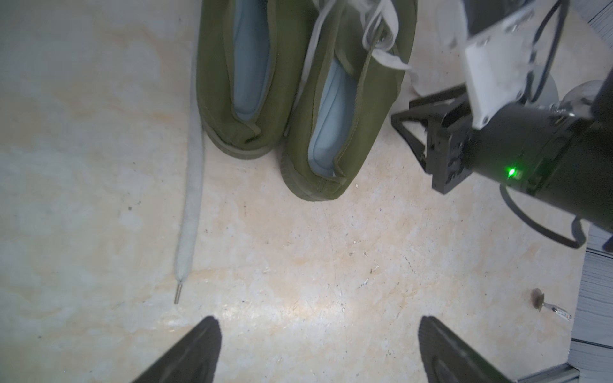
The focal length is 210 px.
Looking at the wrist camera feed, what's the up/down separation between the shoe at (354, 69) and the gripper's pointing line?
0.100 m up
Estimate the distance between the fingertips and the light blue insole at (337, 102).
around 0.169 m
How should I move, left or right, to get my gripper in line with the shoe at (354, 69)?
right
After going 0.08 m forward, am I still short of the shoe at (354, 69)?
yes
